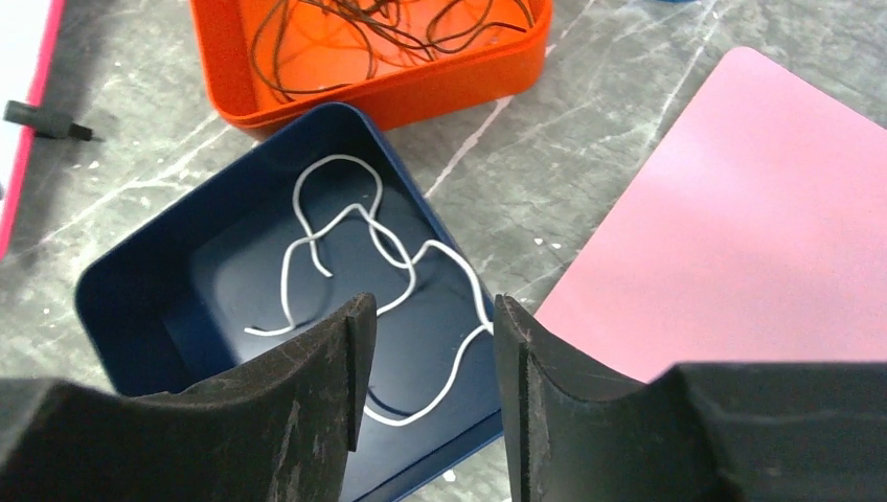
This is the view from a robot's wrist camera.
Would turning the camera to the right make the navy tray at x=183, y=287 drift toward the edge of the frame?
yes
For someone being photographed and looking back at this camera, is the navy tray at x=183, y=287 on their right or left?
right
